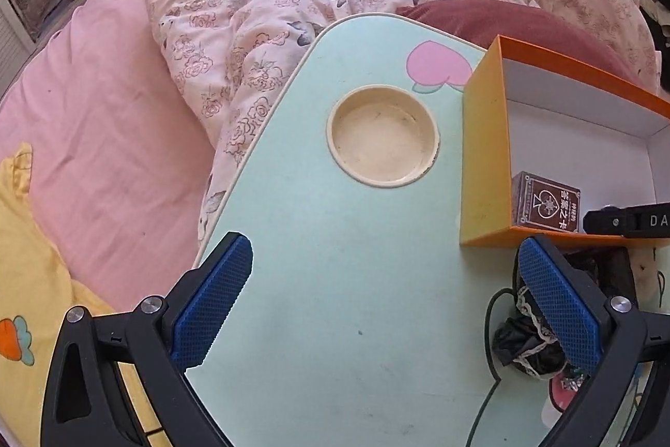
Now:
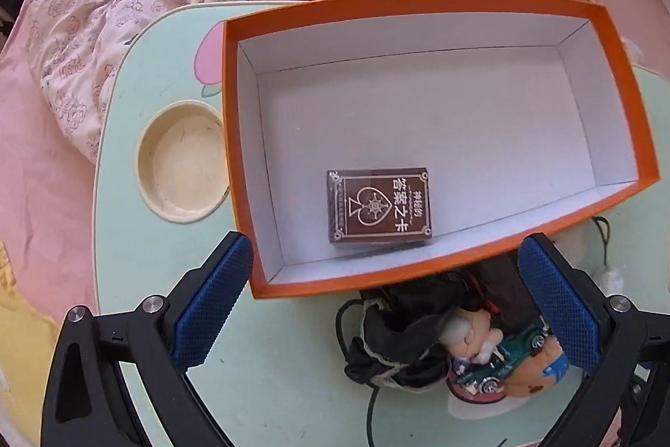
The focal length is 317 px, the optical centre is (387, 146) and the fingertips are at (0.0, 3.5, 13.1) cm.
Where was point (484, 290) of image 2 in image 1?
[609, 282]
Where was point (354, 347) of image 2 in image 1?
[510, 326]
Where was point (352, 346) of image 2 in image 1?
[507, 327]
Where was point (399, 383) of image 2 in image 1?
[533, 365]
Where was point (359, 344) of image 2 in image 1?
[516, 322]
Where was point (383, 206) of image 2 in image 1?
[554, 207]
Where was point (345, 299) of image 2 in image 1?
[500, 287]
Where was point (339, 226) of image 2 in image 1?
[525, 213]
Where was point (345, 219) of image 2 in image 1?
[530, 209]
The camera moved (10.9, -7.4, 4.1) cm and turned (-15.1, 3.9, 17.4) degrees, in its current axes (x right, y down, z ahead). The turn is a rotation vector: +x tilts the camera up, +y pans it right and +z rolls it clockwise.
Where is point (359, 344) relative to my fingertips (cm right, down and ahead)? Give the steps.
In image 1: (516, 322)
Lens distortion: large, but it mostly cancels out here
With the camera's turn undone = (516, 322) rotated by (15.1, -3.9, -17.4) degrees = (512, 186)
Shift in y = 186 - 344 = -158 px
Pixels from centre = 186 - 146 = 40 px
Depth = (focal length * move down - pixels from centre * move ahead) / shift = (317 * (-7.4) - 40 * 4.1) / (-158) = (-2345.8 - 164) / (-158) = -2509.8 / (-158) = 15.9 cm
Right of the camera ~ -1.6 cm
Down from the camera ~ 11.6 cm
Offset = (right, down, depth) - fingertips = (-1.6, 11.6, 15.9) - (0.0, 3.5, 13.1) = (-1.6, 8.1, 2.8) cm
Between the fingers? no
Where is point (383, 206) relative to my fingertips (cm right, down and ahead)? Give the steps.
In image 1: (554, 207)
Lens distortion: too large to triangulate
Depth by eye ~ 16.7 cm
Right of the camera = (x - centre x) * depth / focal length = (383 - 387) * 16.7 / 317 = -0.2 cm
Down from the camera = (y - centre y) * depth / focal length = (206 - 146) * 16.7 / 317 = 3.2 cm
Offset = (right, down, depth) - fingertips = (-0.2, 3.2, 16.7) - (0.0, 3.5, 13.1) = (-0.2, -0.3, 3.6) cm
Between the fingers? no
